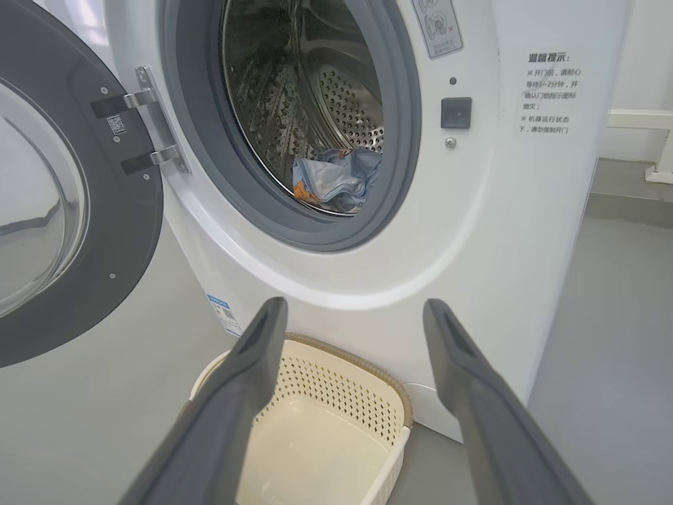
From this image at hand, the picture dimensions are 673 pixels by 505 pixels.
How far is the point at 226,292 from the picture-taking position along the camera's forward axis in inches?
24.67

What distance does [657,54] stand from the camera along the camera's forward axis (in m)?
0.730

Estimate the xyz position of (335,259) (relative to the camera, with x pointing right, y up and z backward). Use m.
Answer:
(-0.001, -0.010, -0.429)

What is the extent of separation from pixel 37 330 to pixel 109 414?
0.252m

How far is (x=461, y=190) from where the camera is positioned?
282 mm

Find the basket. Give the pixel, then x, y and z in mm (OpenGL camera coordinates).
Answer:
[332,383], at (-6, -202, -522)

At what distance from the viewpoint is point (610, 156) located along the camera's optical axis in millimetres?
917

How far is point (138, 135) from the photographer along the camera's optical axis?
0.440m

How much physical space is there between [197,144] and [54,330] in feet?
1.062

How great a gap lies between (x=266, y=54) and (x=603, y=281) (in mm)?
800

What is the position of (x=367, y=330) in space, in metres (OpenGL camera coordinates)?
(0.040, -0.100, -0.436)

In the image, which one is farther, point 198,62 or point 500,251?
point 198,62

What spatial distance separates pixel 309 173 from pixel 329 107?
22.6 centimetres

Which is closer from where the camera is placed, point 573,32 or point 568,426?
point 573,32

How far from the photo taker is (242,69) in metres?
0.504

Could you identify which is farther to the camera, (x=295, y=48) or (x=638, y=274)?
(x=638, y=274)

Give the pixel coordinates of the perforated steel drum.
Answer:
(317,83)

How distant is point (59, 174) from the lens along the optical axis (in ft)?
1.303

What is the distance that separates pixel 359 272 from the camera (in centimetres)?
41.5
